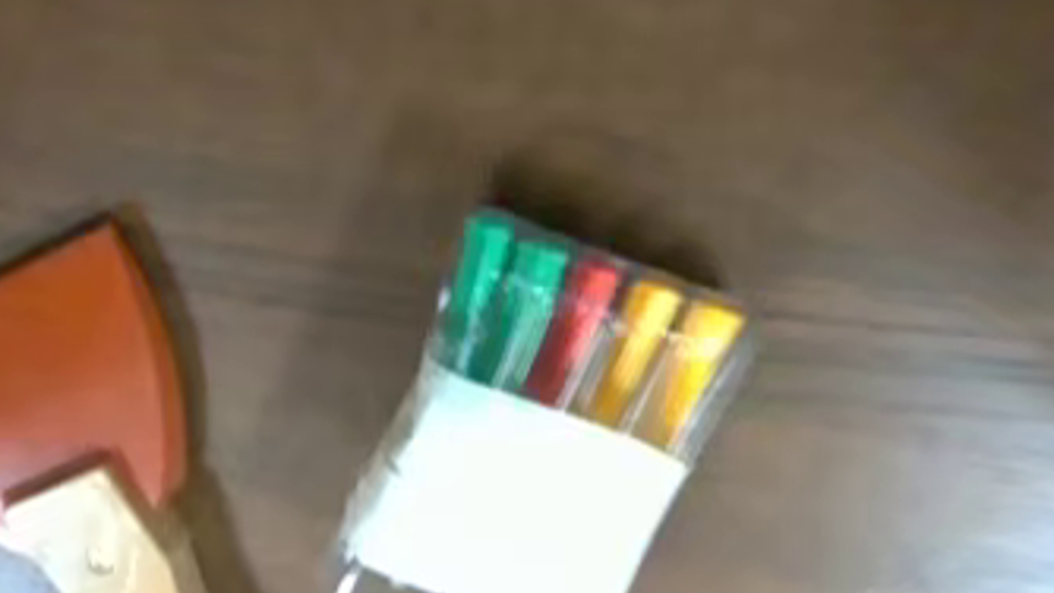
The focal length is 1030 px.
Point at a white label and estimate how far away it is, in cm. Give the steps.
Pixel: (509, 506)
Opposite edges: (383, 458), (639, 557)
Size in the image = sqrt((639 - 383)**2 + (557 - 458)**2) = 274 px
Physical size ~ 6.4 cm
Distance from the camera = focal length * physical size / size in the image = 1030 * 6.4 / 274 = 24.1 cm
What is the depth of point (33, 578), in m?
0.293
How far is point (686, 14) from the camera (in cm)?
22.1
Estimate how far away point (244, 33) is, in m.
0.232
